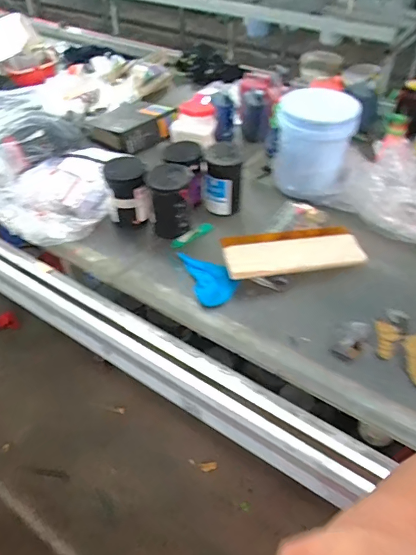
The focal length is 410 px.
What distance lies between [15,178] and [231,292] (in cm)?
65.7

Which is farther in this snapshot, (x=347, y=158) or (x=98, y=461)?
(x=98, y=461)

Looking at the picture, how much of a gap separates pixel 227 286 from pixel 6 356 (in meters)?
1.20

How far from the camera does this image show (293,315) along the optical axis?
86.6 centimetres

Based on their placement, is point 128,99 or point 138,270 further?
point 128,99

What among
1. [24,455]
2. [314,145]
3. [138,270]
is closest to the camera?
[138,270]

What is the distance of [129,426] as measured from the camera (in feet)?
4.90

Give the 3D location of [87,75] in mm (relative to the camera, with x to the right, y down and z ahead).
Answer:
(-473, -792, 1627)

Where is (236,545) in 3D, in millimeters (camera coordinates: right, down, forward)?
(82, 774, 1201)

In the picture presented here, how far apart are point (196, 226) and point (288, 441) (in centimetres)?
59.0

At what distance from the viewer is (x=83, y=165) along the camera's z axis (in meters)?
1.11

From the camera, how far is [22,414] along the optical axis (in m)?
1.50

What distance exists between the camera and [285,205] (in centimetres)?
106.3

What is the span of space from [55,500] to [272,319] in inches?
38.15

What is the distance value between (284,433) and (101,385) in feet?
3.41

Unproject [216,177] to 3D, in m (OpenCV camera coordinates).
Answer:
(0.020, -0.248, 1.026)

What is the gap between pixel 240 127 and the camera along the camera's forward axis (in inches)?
54.63

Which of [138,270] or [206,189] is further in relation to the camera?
[206,189]

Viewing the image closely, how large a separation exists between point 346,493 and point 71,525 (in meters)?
0.98

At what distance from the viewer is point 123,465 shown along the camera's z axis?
1.42m

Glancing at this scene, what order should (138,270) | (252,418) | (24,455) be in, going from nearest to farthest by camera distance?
(252,418) < (138,270) < (24,455)

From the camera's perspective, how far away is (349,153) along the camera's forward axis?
1.10 meters

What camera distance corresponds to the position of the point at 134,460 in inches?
56.53
